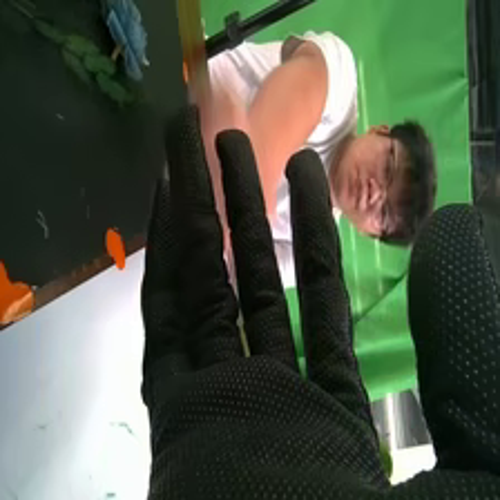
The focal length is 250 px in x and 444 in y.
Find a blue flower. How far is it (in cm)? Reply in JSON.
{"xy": [123, 21], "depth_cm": 21.5}
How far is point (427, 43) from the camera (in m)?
1.32
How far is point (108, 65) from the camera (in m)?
0.22
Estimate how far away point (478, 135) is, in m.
2.42
